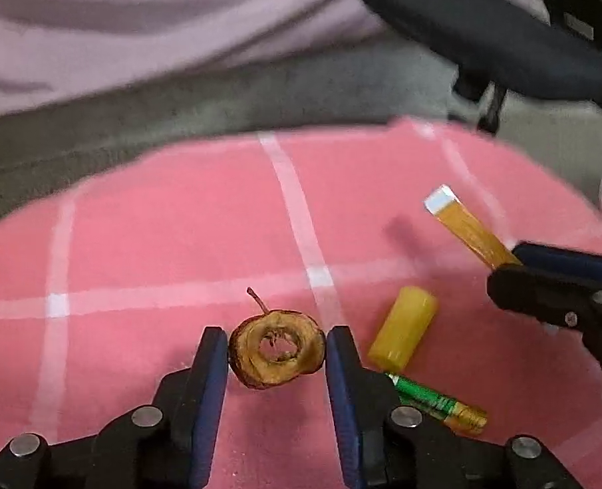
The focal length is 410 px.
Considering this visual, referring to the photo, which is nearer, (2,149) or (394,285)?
(394,285)

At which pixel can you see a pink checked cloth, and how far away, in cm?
(138, 253), 15.8 cm

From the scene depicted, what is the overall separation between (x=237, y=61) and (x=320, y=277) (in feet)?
2.65

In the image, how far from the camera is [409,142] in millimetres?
236

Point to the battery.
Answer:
(437, 404)

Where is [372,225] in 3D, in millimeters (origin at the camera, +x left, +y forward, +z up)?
(-33, 185, 9)

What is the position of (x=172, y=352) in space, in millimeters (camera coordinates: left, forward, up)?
(44, 132, -38)

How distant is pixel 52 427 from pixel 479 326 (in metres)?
0.16

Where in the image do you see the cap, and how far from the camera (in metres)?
[402, 334], 0.140 metres

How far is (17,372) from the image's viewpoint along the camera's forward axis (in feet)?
0.37

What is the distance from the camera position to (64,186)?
879 millimetres

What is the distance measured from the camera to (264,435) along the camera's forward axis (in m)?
0.12

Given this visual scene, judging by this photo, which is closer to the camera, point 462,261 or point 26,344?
point 26,344

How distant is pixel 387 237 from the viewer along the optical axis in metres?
0.18

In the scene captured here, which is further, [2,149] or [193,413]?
[2,149]

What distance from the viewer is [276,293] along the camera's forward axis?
0.512 ft

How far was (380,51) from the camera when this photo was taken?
1006mm

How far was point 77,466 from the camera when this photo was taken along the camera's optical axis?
0.06 metres

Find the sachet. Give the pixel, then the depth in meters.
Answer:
(470, 230), 0.158 meters

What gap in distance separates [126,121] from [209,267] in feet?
3.06

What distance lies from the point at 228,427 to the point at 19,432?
0.230 ft
